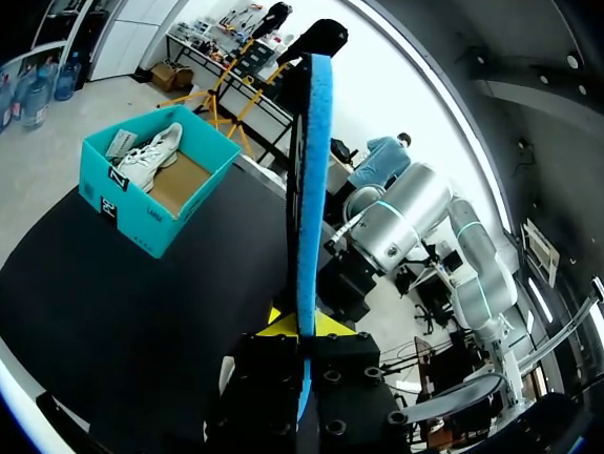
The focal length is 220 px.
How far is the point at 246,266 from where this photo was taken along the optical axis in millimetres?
607

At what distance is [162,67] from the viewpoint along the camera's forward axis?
1937 millimetres

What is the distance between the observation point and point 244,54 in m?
1.95

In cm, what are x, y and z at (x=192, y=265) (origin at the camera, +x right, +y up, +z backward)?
(-26.4, -9.2, -48.5)

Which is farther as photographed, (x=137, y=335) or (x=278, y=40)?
(x=278, y=40)

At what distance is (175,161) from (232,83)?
9.230 feet

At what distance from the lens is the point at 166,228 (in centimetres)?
36.0

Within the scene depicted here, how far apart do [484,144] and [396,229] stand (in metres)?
3.32

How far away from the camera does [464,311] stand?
40.5 cm

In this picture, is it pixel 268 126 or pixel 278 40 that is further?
pixel 268 126

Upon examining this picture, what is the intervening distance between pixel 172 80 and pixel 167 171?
2.71 metres

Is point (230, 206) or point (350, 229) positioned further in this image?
point (230, 206)

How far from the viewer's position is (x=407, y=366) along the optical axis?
4.006ft

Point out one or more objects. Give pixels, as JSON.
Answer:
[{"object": "insole", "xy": [315, 179]}]

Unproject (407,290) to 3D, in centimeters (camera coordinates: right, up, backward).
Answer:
(182.4, -111.2, -345.3)

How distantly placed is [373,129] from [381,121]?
0.585 ft

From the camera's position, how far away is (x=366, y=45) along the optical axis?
211.1cm

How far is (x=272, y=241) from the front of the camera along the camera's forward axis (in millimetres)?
763
